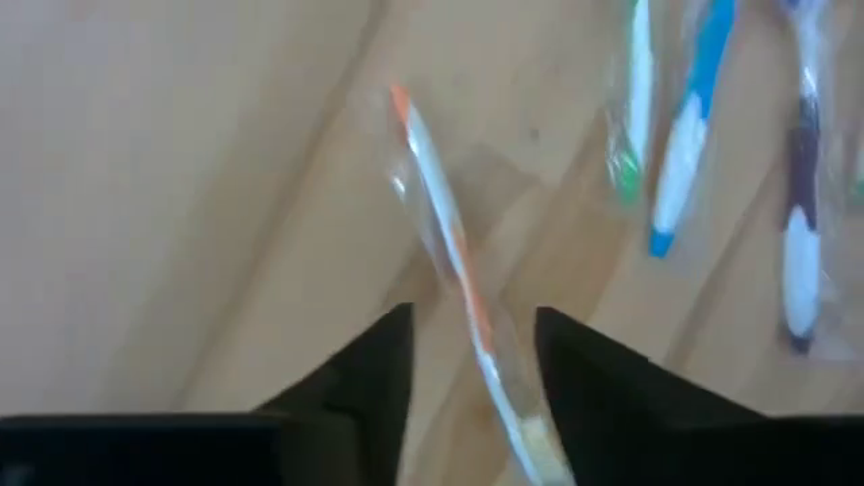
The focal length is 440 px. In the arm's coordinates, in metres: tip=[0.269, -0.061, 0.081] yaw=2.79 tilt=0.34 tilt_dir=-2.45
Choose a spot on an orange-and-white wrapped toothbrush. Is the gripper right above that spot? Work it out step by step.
Orange-and-white wrapped toothbrush: pixel (452, 250)
Where the gripper would land: (427, 281)
Error right in the picture ≈ 0.011 m
Error up in the picture ≈ 0.014 m
Picture right, in the arm's axes = (cos(yaw), sin(yaw)) = (cos(2.79), sin(2.79)) = (-0.939, 0.344)
Picture up, in the arm's axes = (-sin(yaw), cos(yaw)) = (-0.344, -0.939)
Move = error right × picture right + error up × picture up = 0.011 × (-0.939, 0.344) + 0.014 × (-0.344, -0.939) = (-0.015, -0.009) m
New position = tip + move = (0.269, -0.061) + (-0.015, -0.009) = (0.254, -0.070) m
Length of the move = √((-0.015)² + (-0.009)²) = 0.017 m
Lined up (within 0.02 m)? 0.017 < 0.02, so yes
